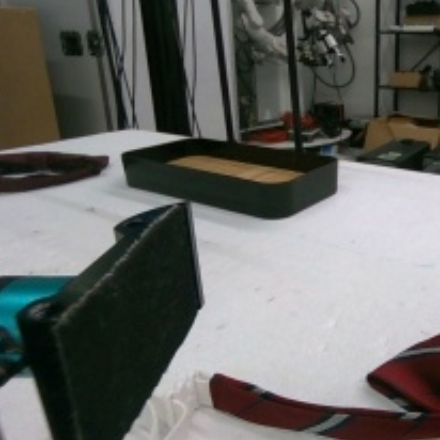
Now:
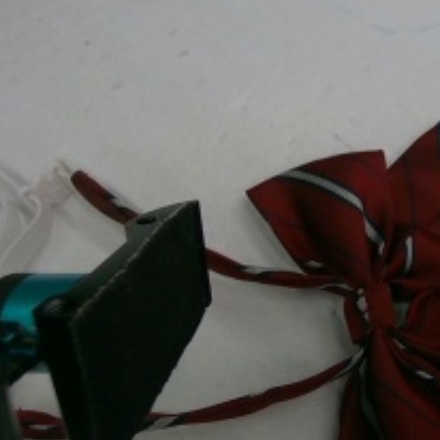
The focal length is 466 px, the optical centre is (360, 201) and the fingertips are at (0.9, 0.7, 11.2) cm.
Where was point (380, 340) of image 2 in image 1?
out of view
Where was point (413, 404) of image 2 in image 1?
out of view
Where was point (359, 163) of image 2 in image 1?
out of view
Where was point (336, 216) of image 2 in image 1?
out of view
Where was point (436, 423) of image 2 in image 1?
out of view
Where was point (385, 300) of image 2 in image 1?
out of view
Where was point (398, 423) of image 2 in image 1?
out of view
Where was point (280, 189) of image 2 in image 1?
[399, 366]
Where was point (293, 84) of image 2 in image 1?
[369, 305]
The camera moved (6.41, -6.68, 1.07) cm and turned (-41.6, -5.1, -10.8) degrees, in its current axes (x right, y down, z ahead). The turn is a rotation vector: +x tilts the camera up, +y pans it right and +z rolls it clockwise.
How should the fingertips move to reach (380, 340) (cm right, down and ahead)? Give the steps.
In image 1: out of view, so can't triangulate
Depth: about 14.4 cm
Right of the camera = (x - centre x) * depth / focal length = (380 - 360) * 14.4 / 466 = 0.6 cm
Down from the camera = (y - centre y) * depth / focal length = (340 - 201) * 14.4 / 466 = 4.3 cm
From the fingertips = (right, down, depth) - fingertips = (0.6, 4.3, 14.4) - (0.9, 0.7, 11.2) = (-0.3, 3.6, 3.2) cm
Between the fingers? no
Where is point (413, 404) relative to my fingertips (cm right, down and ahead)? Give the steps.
In image 1: out of view, so can't triangulate
Depth: about 13.5 cm
Right of the camera = (x - centre x) * depth / focal length = (413 - 360) * 13.5 / 466 = 1.5 cm
Down from the camera = (y - centre y) * depth / focal length = (404 - 201) * 13.5 / 466 = 5.9 cm
From the fingertips = (right, down, depth) - fingertips = (1.5, 5.9, 13.5) - (0.9, 0.7, 11.2) = (0.6, 5.2, 2.3) cm
Between the fingers? no
